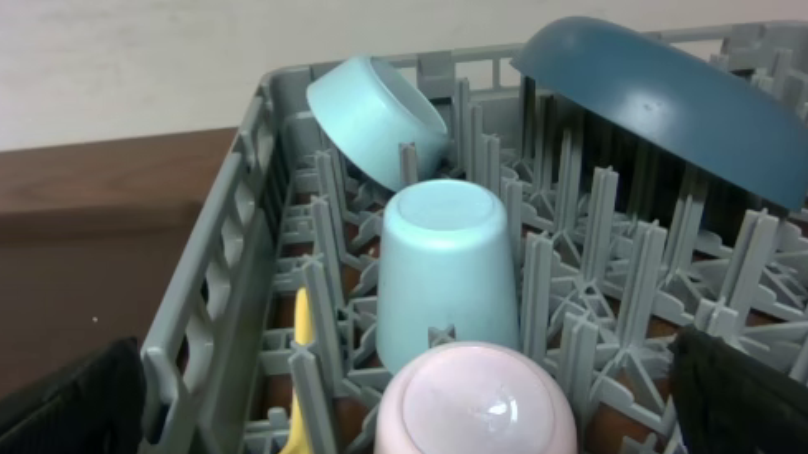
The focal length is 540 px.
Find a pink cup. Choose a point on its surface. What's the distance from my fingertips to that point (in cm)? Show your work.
Where the fingertips would meet: at (395, 382), depth ≈ 9.5 cm
Pink cup: at (476, 418), depth ≈ 15.2 cm
Ahead = object depth - fingertip depth = 15.2 - 9.5 = 5.7 cm
Right of the fingertips ≈ 2.3 cm
Down from the fingertips ≈ 3.1 cm
Straight-line distance = √(ahead² + right² + down²) = √(5.7² + 2.3² + 3.1²) = 6.9 cm
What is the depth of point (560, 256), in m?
0.360
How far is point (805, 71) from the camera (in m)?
0.466
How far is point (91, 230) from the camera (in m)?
0.448
